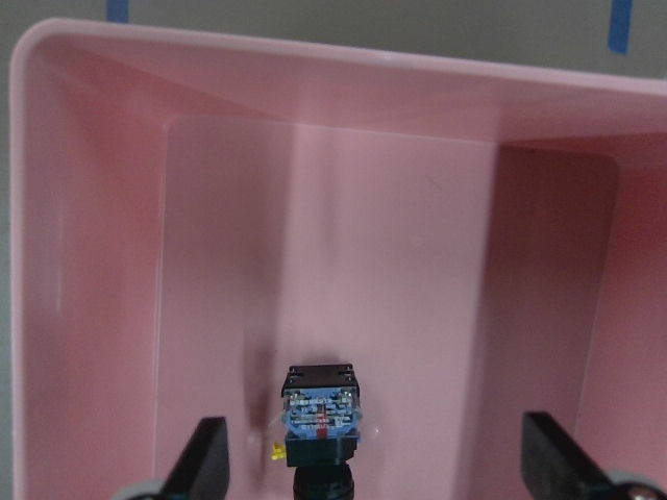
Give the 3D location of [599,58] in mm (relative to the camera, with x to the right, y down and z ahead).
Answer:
(123, -90, 224)

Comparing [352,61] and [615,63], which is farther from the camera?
[615,63]

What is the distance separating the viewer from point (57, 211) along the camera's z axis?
0.149 m

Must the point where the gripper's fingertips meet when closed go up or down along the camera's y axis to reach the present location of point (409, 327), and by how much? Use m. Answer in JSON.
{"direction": "up", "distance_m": 0.020}

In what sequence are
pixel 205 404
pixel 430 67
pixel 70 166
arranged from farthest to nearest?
pixel 205 404 > pixel 70 166 > pixel 430 67

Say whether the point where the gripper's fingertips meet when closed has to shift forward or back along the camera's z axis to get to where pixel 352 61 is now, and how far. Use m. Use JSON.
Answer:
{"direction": "back", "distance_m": 0.030}

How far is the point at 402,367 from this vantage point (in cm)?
24.3

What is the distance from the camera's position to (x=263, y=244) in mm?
232

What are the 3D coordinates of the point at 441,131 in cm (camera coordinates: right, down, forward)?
(4.7, -5.3, 21.3)

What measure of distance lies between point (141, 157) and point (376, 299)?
0.410 ft

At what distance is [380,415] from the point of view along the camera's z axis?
246 mm

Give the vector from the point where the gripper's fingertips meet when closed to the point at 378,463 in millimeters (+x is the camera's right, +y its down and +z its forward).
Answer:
(10, 51, 89)

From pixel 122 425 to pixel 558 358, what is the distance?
209 millimetres

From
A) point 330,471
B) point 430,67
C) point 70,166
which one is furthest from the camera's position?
point 330,471

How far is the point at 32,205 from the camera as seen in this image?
5.40 inches

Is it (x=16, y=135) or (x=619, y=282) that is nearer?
(x=16, y=135)

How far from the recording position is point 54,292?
0.497 feet

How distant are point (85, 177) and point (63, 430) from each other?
0.086 m

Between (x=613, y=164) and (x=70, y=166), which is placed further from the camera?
(x=613, y=164)

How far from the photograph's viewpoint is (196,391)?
24.1cm

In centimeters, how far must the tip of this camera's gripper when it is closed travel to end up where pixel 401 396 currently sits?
8.8

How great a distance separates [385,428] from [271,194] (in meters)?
0.131

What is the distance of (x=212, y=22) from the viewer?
0.218 metres

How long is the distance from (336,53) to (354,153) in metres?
0.100

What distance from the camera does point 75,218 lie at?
159 mm

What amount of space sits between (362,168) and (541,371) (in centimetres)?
13.7

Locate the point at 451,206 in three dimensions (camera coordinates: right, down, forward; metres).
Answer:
(0.056, -0.022, 0.232)
